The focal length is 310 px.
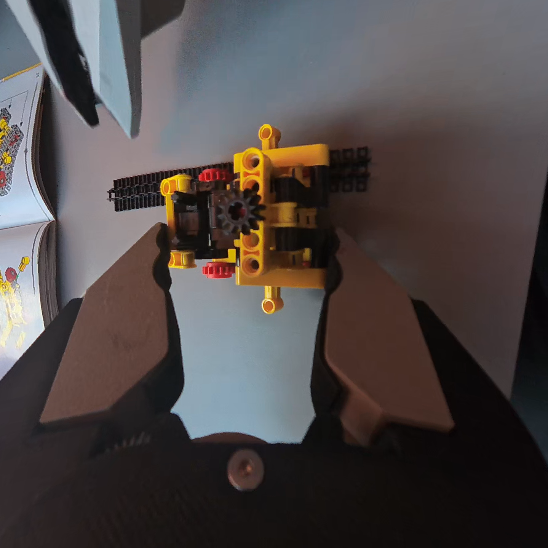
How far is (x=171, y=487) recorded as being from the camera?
49 millimetres

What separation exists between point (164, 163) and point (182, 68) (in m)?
0.06

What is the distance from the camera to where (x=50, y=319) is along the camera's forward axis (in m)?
0.20

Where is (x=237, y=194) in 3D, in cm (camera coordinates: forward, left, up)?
(9.3, 1.2, 2.5)

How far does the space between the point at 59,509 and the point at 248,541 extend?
2.8 centimetres

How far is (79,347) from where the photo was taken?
7.2cm

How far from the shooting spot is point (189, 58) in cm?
17.1

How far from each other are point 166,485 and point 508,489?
0.184 ft

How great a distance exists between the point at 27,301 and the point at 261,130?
194 millimetres

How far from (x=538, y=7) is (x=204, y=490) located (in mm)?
202

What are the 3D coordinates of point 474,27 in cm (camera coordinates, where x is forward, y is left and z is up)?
(13.5, -8.6, 10.8)

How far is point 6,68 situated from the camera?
0.698ft

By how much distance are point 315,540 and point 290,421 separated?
12.7 cm

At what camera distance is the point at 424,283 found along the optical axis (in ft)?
0.48

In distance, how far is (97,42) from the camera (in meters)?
0.11

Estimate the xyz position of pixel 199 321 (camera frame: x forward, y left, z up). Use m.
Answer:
(0.179, 0.045, -0.027)

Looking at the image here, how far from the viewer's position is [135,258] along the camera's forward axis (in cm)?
10.2

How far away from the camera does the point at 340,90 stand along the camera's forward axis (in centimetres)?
15.1
